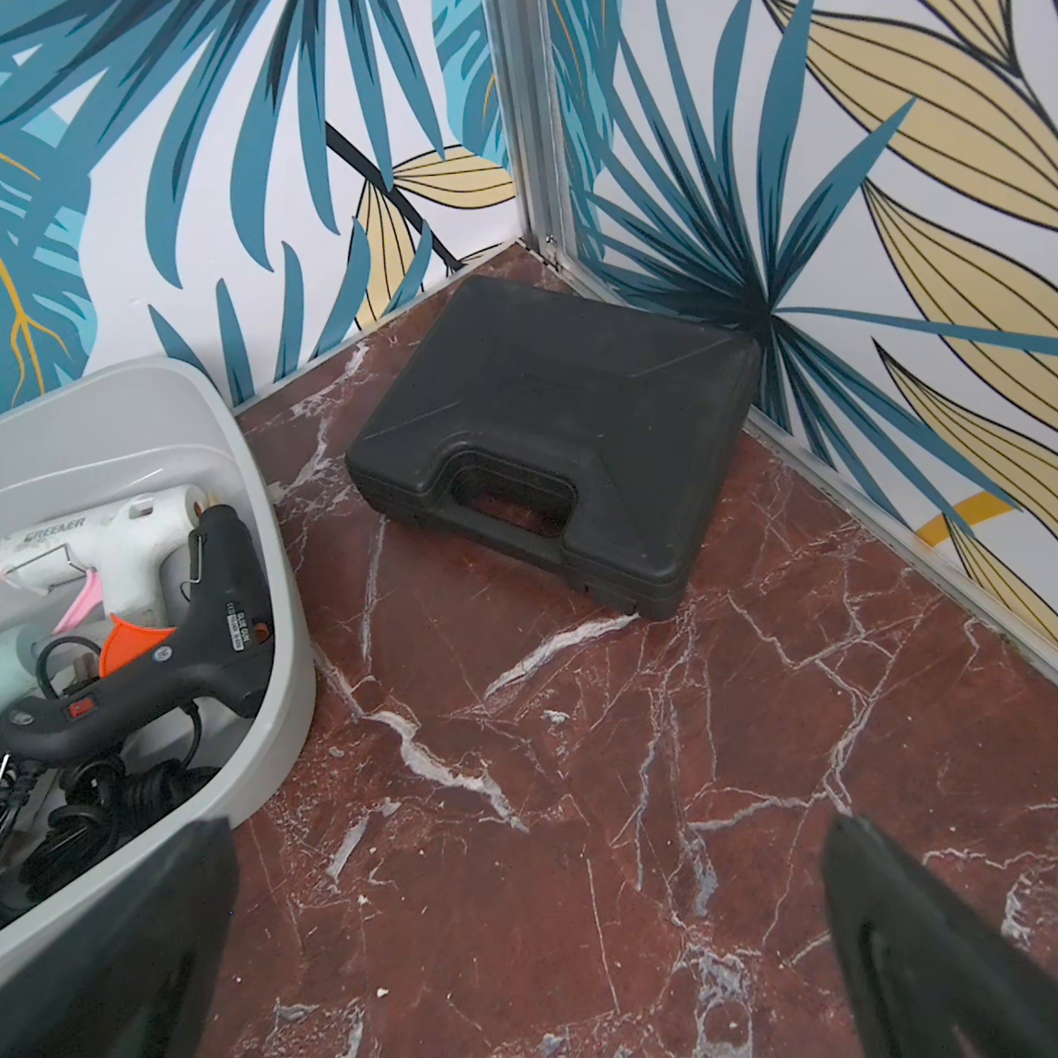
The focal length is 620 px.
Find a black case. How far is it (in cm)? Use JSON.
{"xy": [560, 403], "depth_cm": 40.5}
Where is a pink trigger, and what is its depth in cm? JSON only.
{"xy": [87, 599], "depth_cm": 43.0}
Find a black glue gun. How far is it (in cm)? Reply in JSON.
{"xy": [210, 656], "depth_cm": 37.1}
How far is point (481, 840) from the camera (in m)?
0.341
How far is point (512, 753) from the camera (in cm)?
36.2
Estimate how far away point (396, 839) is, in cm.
34.8
